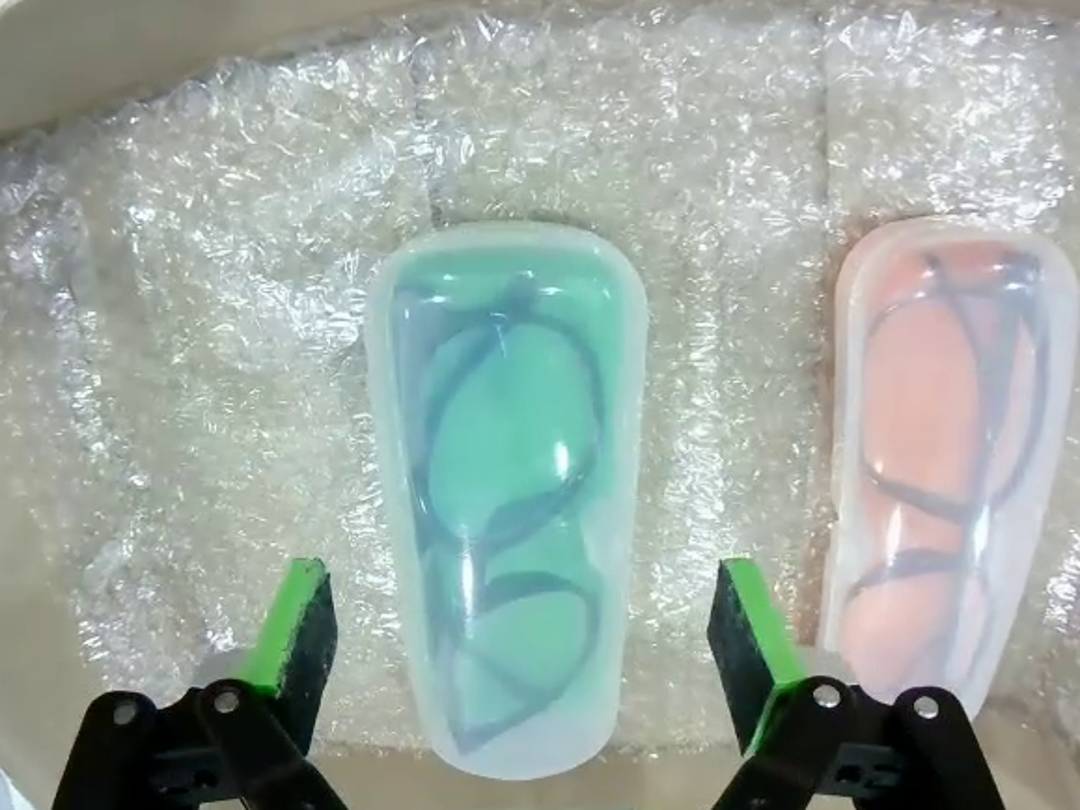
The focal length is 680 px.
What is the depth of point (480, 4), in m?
0.13
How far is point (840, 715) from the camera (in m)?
0.09
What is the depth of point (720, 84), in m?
0.14
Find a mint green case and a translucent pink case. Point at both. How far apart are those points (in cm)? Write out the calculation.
Mint green case: at (504, 420), depth: about 15.6 cm
Translucent pink case: at (950, 476), depth: about 14.6 cm
Gap across the image: about 11.1 cm
Depth gap = 15.6 - 14.6 = 1.0 cm
Straight-line distance = sqrt(gap across the image^2 + depth gap^2) = sqrt(11.1^2 + 1.0^2) = 11.1 cm
